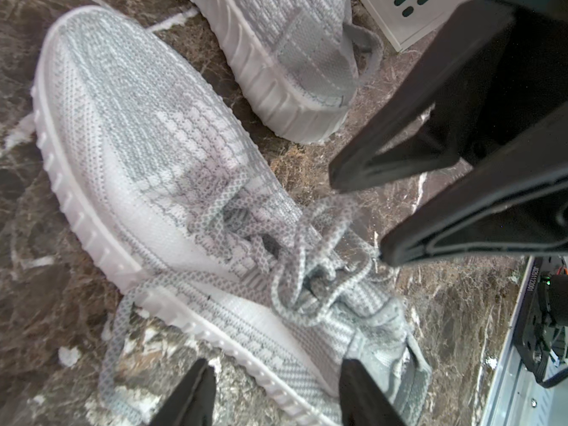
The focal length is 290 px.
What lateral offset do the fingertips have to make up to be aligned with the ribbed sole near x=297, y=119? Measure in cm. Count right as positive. 1.2
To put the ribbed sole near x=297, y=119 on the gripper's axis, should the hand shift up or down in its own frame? up
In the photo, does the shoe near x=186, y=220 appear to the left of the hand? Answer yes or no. Yes
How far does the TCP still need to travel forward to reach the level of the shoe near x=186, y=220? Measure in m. 0.051
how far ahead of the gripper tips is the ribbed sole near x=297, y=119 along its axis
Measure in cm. 11.6
